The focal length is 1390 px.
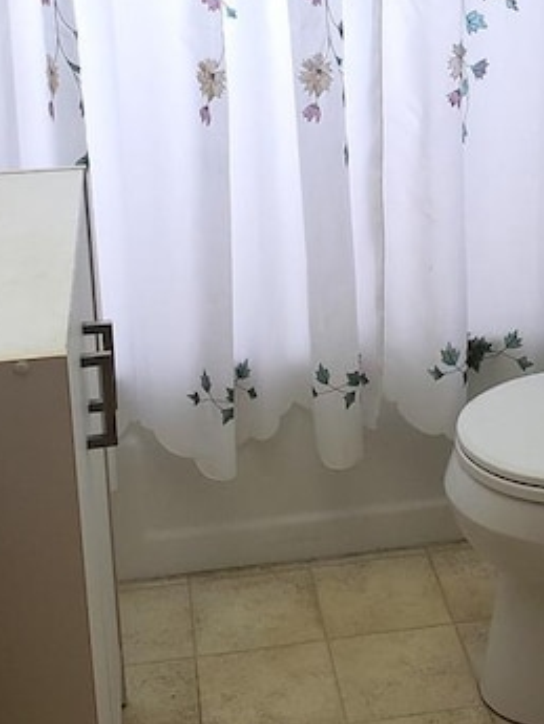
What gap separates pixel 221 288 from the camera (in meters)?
2.27

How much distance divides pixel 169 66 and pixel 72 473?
1017 mm

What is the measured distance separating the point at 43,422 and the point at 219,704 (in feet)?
3.56

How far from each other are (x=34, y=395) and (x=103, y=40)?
40.3 inches

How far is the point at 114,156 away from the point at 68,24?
228 mm

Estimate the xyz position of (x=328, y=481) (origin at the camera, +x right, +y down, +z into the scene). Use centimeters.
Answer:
(11, 21, 258)

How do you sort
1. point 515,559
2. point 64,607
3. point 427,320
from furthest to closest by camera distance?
point 427,320, point 515,559, point 64,607

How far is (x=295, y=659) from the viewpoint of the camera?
2.35 metres

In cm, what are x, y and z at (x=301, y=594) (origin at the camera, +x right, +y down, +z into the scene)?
(5, 40, 252)

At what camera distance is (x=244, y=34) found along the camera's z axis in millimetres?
2171

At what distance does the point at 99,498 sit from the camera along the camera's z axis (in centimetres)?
177

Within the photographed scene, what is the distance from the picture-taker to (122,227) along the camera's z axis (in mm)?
2254

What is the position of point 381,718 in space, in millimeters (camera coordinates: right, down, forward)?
(169, 534, 2196)

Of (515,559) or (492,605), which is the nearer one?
(515,559)

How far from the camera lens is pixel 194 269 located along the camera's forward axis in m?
2.26

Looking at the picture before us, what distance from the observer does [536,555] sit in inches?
77.1

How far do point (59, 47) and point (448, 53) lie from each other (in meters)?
0.62

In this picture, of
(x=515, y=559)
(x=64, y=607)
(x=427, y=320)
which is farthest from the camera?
(x=427, y=320)

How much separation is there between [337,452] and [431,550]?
12.6 inches

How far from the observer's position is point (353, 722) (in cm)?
219

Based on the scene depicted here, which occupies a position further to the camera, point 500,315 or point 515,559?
point 500,315

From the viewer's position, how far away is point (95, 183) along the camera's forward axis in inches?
88.1

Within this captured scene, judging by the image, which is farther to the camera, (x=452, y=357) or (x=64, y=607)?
(x=452, y=357)
